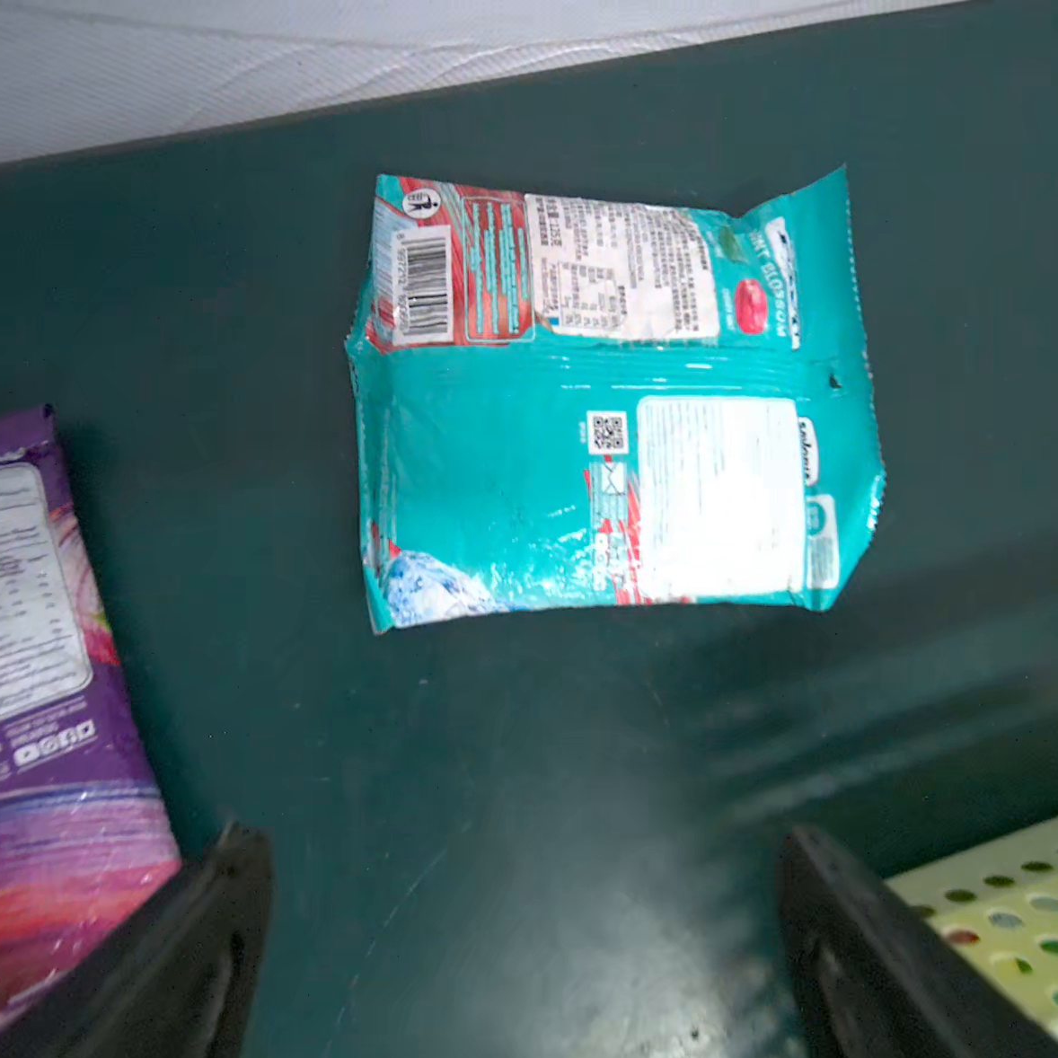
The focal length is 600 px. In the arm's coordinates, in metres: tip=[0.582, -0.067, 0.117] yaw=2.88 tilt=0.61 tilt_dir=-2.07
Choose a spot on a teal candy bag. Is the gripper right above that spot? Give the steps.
Teal candy bag: pixel (620, 443)
Going straight down, the gripper lands at: (474, 732)
Error right in the picture: about 0.042 m
Error up in the picture: about 0.083 m
Picture right, in the arm's axes = (cos(yaw), sin(yaw)) = (cos(2.88), sin(2.88)) = (-0.966, 0.259)
Picture up, in the arm's axes = (-sin(yaw), cos(yaw)) = (-0.259, -0.966)
Move = error right * picture right + error up * picture up = 0.042 * (-0.966, 0.259) + 0.083 * (-0.259, -0.966) = (-0.062, -0.069) m
Goal = tip + move = (0.582, -0.067) + (-0.062, -0.069) = (0.520, -0.136) m
Length of the move = sqrt((-0.062)^2 + (-0.069)^2) = 0.093 m
Lined up (within 0.02 m)? 0.093 >= 0.02, so no
